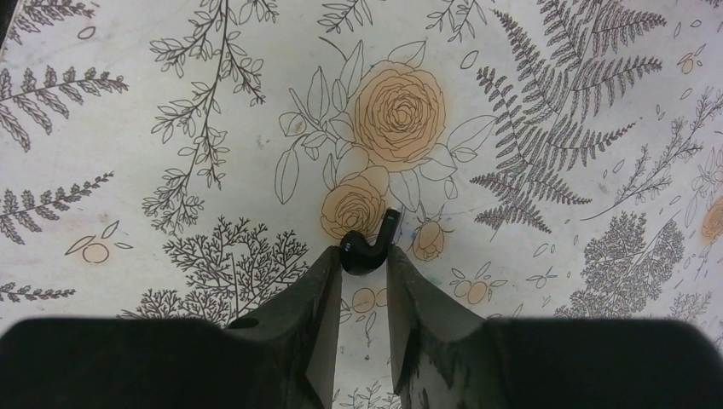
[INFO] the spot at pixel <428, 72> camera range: 14.0 cm
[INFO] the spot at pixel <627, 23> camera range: 16.4 cm
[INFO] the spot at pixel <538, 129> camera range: 16.6 cm
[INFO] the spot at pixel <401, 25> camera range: 13.1 cm
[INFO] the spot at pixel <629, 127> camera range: 18.5 cm
